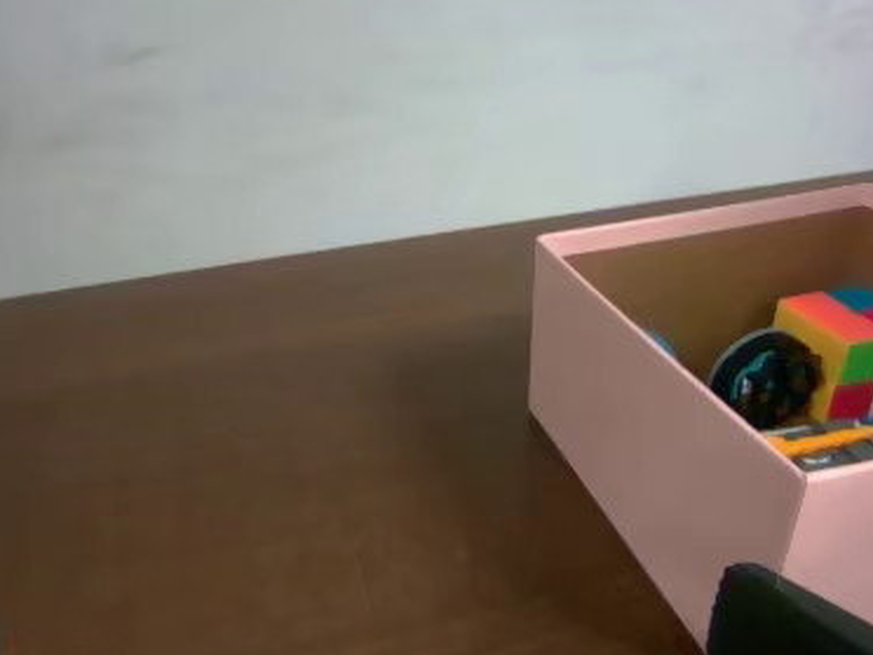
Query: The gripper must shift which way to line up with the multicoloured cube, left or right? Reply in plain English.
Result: Should be right.
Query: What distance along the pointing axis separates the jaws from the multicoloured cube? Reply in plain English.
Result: That'd be 25.6 cm.
